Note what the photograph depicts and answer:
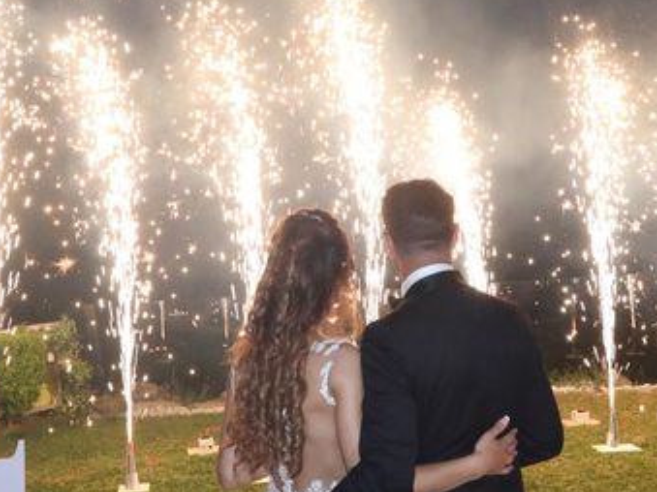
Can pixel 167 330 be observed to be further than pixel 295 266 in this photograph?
Yes

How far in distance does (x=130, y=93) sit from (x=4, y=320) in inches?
274

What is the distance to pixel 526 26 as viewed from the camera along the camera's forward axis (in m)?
27.5

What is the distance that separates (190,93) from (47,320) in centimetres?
735

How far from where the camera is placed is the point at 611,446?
1051 cm

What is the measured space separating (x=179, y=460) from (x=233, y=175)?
1462 cm

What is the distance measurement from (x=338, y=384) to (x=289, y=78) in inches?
873

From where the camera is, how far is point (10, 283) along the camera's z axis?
18983 millimetres

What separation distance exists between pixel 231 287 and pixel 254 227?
5636 millimetres

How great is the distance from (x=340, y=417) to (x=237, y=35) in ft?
62.6

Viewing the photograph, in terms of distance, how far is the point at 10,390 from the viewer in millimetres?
14590

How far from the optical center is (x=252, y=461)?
138 inches

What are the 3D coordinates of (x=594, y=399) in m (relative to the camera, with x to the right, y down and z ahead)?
(4.32, 2.46, 14.22)

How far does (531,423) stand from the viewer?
3142 millimetres

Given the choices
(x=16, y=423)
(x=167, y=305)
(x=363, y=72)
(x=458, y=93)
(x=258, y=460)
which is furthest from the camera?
(x=458, y=93)

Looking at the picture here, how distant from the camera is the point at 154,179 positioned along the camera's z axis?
22982mm

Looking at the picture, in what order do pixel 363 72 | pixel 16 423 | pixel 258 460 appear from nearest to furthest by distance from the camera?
pixel 258 460 < pixel 16 423 < pixel 363 72

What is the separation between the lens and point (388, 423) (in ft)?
8.83

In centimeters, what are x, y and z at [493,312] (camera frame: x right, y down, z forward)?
(58, 23, 307)

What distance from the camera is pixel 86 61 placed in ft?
61.3

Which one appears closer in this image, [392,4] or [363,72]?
[363,72]

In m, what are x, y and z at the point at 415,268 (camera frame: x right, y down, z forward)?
(0.31, 0.07, 3.04)

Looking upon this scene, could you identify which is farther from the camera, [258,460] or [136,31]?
[136,31]
